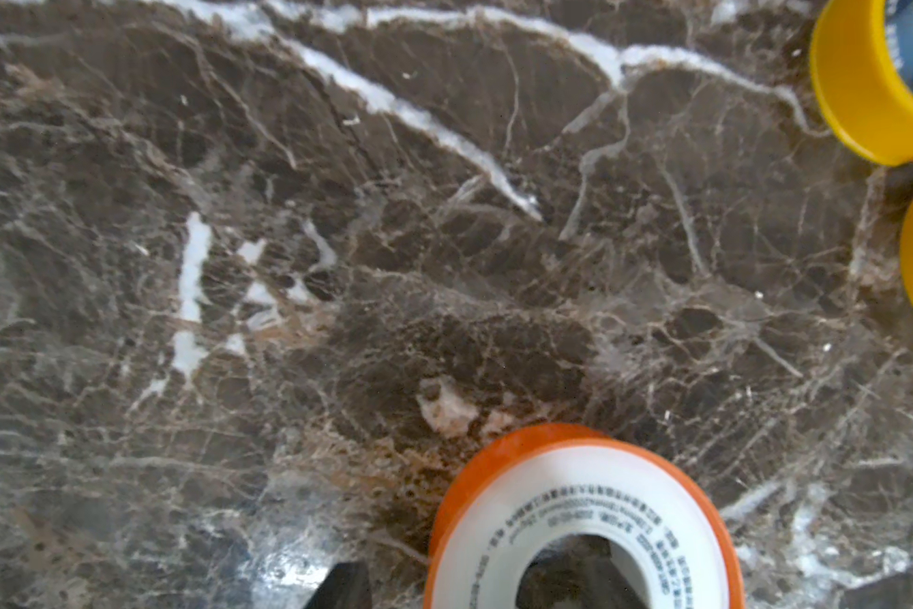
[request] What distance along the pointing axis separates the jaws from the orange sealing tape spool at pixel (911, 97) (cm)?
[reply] 6.8 cm
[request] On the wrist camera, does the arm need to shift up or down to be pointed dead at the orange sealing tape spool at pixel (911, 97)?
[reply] up
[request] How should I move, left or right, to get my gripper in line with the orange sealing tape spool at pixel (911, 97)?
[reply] right
